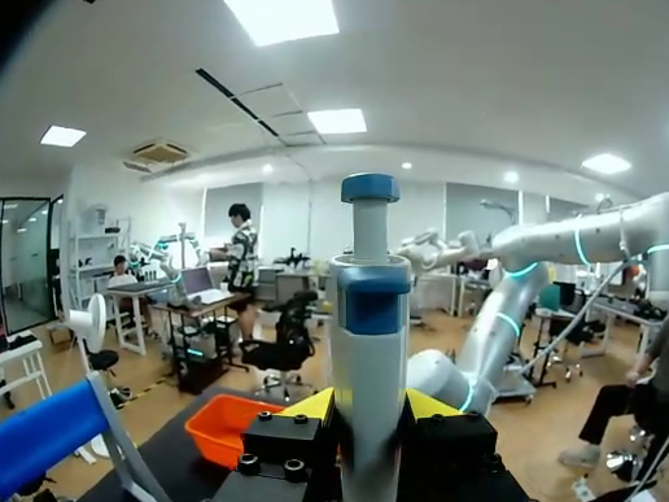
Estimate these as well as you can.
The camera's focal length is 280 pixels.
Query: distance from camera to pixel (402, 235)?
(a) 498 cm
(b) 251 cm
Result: a
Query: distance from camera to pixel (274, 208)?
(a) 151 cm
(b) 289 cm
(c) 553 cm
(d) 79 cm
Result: c
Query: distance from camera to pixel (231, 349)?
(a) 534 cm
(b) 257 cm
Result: b
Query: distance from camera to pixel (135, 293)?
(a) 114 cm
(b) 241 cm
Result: b
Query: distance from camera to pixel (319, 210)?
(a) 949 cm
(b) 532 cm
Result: b
